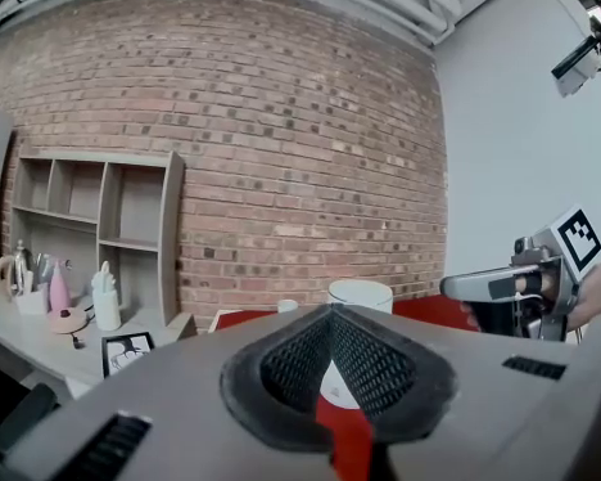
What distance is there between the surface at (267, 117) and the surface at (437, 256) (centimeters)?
122.4 cm.
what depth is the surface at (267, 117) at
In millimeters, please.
739 mm.
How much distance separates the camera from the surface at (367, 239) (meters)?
0.906 m.
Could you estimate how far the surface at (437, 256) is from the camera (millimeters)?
1038 mm.
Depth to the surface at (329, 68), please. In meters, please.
0.765 m.
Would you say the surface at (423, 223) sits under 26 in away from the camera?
No.
